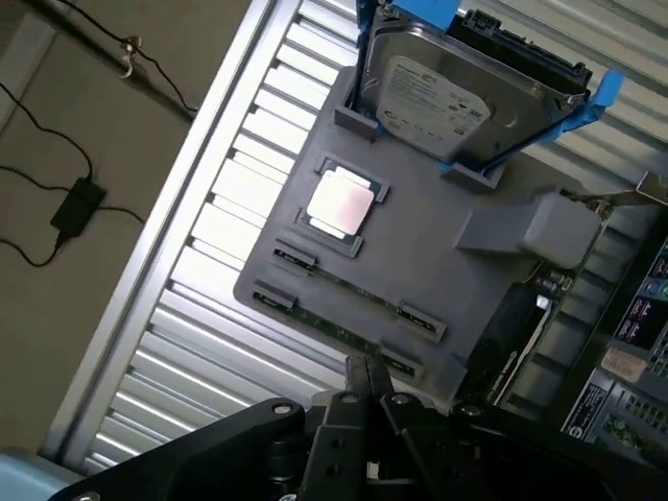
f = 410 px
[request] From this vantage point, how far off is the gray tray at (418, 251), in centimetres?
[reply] around 32.8 cm
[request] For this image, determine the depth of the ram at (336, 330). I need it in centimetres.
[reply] around 33.1 cm
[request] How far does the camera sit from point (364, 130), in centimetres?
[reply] around 30.3 cm
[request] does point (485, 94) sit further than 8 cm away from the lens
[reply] yes
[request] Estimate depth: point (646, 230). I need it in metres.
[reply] around 0.322 m
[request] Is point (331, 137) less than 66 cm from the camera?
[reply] yes
